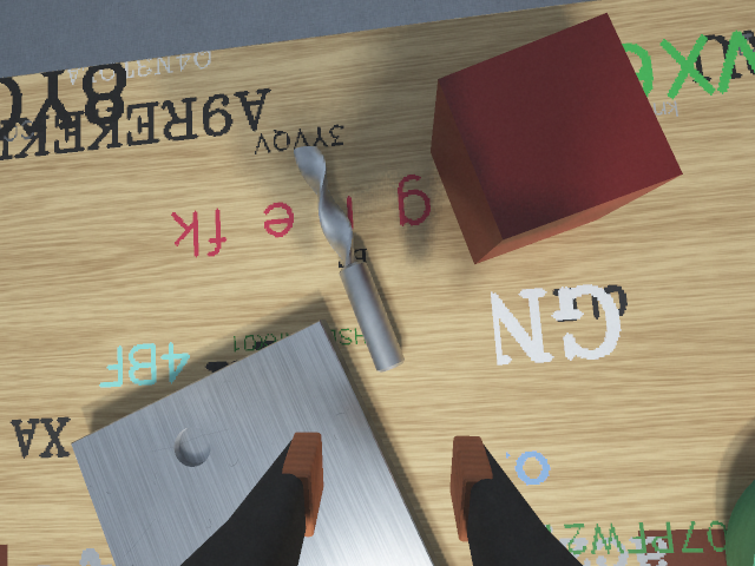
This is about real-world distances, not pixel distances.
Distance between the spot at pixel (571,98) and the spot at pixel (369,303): 3.7 in
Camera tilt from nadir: 7°
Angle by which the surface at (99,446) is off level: 0°
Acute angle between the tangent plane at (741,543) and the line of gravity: 10°
